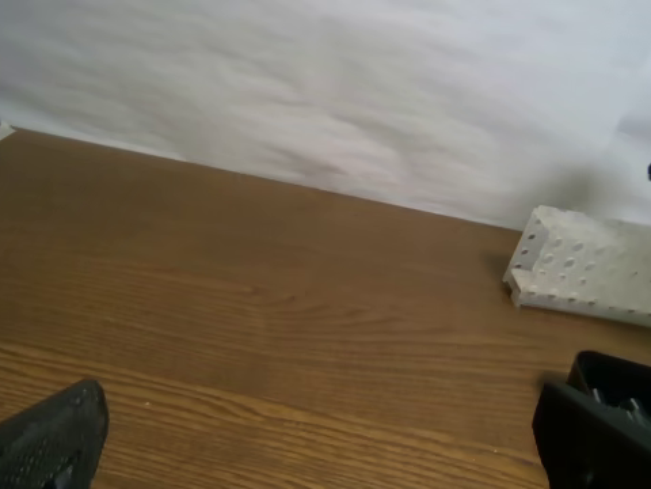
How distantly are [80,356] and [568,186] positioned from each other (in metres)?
0.602

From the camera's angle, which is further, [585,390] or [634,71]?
[634,71]

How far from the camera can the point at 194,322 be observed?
360 millimetres

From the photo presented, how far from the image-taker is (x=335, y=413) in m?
0.306

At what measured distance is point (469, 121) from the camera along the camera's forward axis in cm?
57.2

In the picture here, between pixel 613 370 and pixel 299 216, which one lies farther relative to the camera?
pixel 299 216

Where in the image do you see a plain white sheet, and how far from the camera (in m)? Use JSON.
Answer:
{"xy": [301, 82], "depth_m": 0.572}

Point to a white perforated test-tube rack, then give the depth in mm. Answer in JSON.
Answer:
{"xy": [612, 265], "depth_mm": 442}

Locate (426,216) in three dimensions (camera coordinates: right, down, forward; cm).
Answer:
(14.2, -3.9, 62.4)

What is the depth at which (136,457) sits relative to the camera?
0.255 meters

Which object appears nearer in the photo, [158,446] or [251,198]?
[158,446]

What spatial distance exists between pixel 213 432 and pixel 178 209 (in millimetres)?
306

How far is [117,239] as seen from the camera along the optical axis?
0.442 m

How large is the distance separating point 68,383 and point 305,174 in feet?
1.384

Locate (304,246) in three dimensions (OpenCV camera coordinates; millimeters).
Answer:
(-24, 2, 495)

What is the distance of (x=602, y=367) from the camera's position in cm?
34.2

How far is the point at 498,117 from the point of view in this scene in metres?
0.567

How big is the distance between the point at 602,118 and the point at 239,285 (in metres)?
0.493

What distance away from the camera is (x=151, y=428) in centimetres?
27.2
